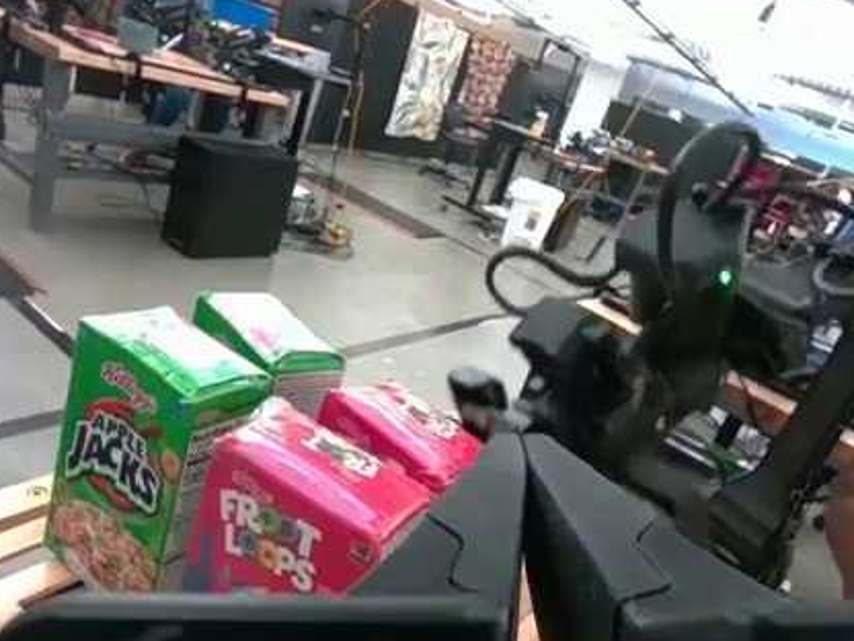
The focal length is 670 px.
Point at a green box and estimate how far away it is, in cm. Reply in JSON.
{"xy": [134, 459], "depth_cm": 26.7}
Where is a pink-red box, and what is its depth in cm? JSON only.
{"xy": [308, 520], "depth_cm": 21.9}
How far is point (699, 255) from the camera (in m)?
0.345
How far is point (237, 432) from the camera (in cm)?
23.5
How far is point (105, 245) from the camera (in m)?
3.157
